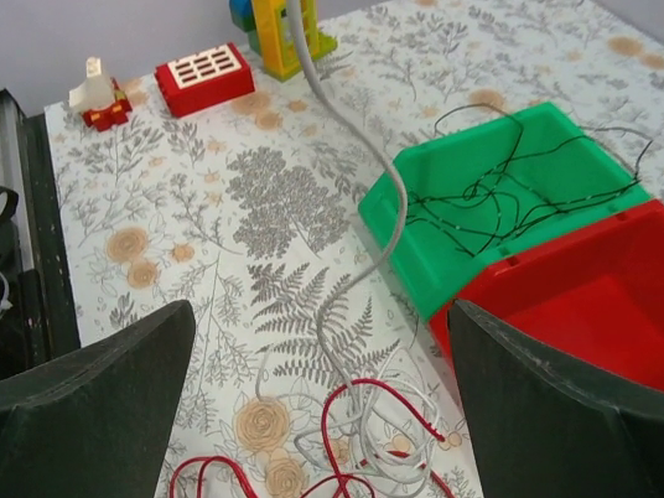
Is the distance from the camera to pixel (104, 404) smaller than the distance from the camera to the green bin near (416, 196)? Yes.
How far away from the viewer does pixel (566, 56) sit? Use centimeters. Its depth is about 57.9 centimeters.
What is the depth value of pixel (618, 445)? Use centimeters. I'd say 6.4 centimeters.
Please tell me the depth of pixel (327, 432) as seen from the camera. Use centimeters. 34.0 centimeters from the camera.
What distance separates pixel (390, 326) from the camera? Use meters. About 0.385 meters from the camera.
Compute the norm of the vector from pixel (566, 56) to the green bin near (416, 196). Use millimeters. Straight line: 320 millimeters.
